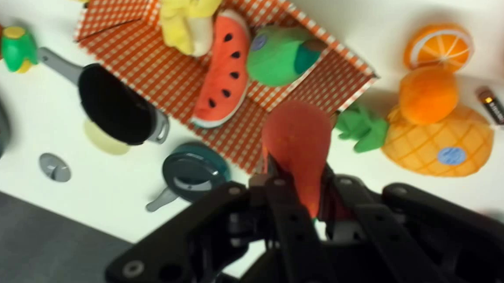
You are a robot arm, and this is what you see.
What's the grasp width for the orange slice? Answer in centimeters. 3.7
What is the depth value of the orange slice? Answer in centimeters. 30.6
